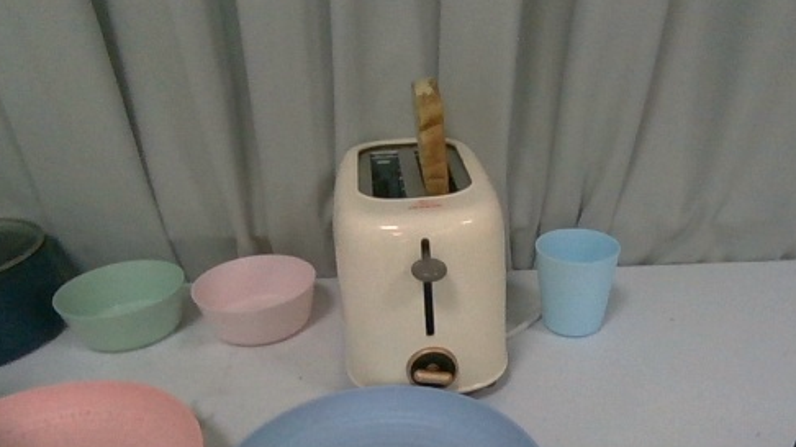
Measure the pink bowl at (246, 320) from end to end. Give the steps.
Actual size ≈ 11.4 cm
Opposite edges: (194, 300), (312, 300)
Apparent size = 312 − 194 = 118 px
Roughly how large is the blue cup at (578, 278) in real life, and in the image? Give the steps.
Actual size ≈ 10.5 cm
Opposite edges: (578, 230), (578, 336)
Apparent size = 336 − 230 = 106 px
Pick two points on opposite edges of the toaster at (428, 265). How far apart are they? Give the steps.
Actual size ≈ 12.5 cm
Opposite edges: (338, 267), (505, 264)
Apparent size = √((505 − 338)² + (267 − 264)²) = 167 px
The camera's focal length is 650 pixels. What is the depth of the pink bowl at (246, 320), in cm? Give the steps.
Distance from the camera = focal length × actual size / apparent size = 650 × 11.4 / 118 = 62.8 cm
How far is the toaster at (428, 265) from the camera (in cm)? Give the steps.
Distance from the camera = focal length × actual size / apparent size = 650 × 12.5 / 167 = 48.7 cm
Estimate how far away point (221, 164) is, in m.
0.624
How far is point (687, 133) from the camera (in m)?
0.641
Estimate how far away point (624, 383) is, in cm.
55.1
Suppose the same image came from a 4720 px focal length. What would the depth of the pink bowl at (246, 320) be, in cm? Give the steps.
Distance from the camera = focal length × actual size / apparent size = 4720 × 11.4 / 118 = 456.0 cm
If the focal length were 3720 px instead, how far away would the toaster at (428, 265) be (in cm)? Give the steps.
Distance from the camera = focal length × actual size / apparent size = 3720 × 12.5 / 167 = 278.4 cm
